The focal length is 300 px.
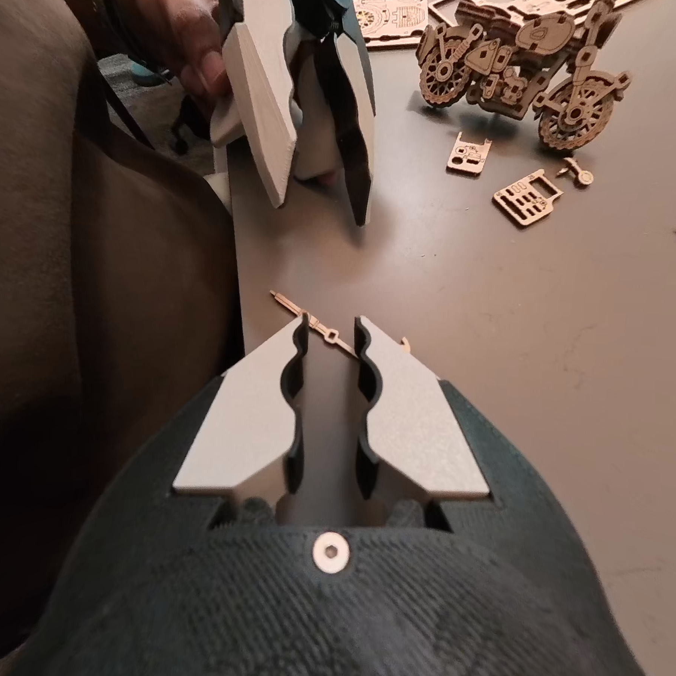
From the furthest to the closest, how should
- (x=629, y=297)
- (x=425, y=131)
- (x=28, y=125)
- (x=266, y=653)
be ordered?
(x=425, y=131) → (x=629, y=297) → (x=28, y=125) → (x=266, y=653)

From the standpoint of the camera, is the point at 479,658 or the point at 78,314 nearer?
the point at 479,658

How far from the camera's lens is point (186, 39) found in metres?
0.15

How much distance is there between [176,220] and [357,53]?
142 mm

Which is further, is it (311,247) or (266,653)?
(311,247)

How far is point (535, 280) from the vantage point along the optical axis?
0.17m

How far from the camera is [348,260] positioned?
183mm

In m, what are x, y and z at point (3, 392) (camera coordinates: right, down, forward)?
(-0.112, 0.018, 0.098)

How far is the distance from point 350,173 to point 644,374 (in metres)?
0.18

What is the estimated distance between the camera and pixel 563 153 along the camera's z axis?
0.20 metres

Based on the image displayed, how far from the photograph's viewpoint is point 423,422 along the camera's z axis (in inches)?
3.10

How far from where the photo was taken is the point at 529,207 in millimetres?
182

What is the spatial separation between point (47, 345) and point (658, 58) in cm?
40.3

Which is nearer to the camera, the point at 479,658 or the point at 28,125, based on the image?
the point at 479,658

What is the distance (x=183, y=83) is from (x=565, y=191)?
238 mm

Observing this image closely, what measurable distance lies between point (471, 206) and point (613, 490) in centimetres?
16.3

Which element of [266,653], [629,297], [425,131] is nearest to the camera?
[266,653]

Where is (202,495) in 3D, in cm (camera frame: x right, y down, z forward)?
(-2.8, 3.3, 6.2)

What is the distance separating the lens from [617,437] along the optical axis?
13.9 centimetres

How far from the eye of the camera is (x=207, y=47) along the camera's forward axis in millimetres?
146

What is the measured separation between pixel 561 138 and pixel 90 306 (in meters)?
0.28

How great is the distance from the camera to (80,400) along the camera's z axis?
0.12 metres

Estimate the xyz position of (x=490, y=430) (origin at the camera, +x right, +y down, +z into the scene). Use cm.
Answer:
(3.9, 2.4, 7.7)
